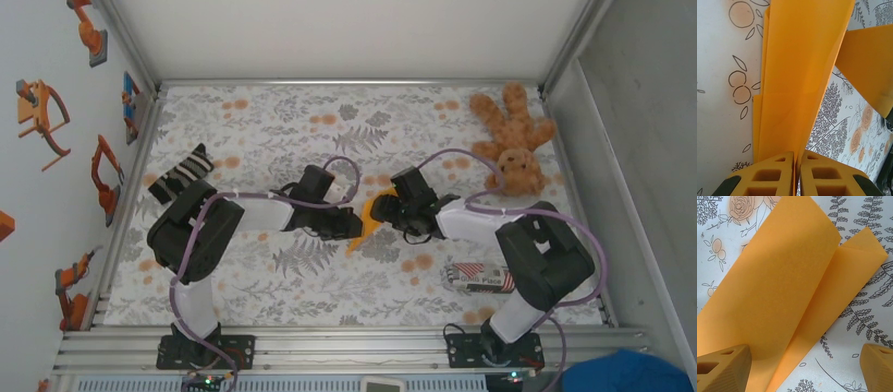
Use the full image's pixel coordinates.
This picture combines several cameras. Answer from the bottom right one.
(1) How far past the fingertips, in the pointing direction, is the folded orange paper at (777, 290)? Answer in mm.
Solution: 9
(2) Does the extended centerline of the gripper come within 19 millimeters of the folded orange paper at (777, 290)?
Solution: no
